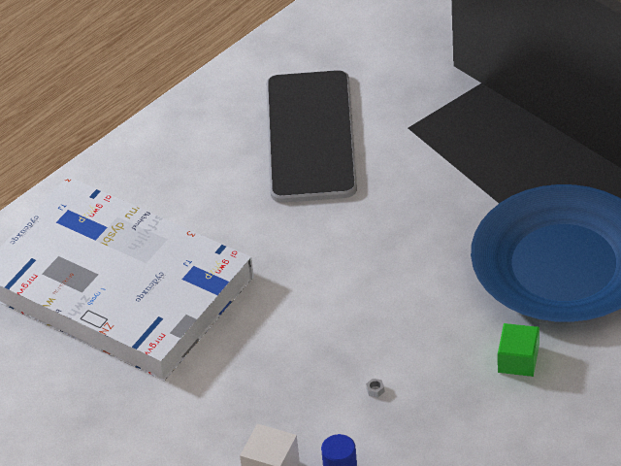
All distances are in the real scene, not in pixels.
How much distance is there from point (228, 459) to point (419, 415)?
0.499 feet

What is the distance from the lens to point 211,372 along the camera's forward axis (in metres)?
1.982

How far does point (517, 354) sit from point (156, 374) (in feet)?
0.937

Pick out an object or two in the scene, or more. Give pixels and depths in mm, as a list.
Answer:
- block [518,349]: 1945 mm
- book [118,277]: 2024 mm

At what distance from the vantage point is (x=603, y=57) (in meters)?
2.035

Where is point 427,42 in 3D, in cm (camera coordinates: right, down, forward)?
(10.4, -17.0, 222.8)

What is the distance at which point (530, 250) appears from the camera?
2.042m

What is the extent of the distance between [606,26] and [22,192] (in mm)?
1511

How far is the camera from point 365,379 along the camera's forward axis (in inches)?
77.45

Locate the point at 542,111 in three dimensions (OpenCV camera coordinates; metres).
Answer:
(0.199, -0.104, 2.142)

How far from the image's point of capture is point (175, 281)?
2.018 metres

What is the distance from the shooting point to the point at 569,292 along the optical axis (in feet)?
6.589

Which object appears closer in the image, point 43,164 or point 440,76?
point 440,76

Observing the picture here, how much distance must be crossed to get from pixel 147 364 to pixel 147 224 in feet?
0.453

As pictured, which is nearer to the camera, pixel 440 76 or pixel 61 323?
pixel 61 323

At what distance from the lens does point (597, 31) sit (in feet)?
6.627

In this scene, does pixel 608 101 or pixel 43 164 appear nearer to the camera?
pixel 608 101

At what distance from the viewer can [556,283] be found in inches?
79.36
